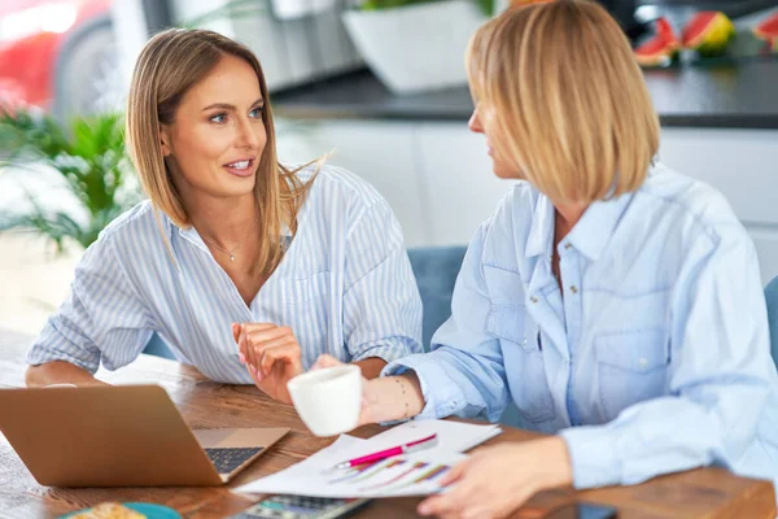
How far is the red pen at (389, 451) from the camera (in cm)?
243.7
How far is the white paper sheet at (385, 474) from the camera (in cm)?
242.1
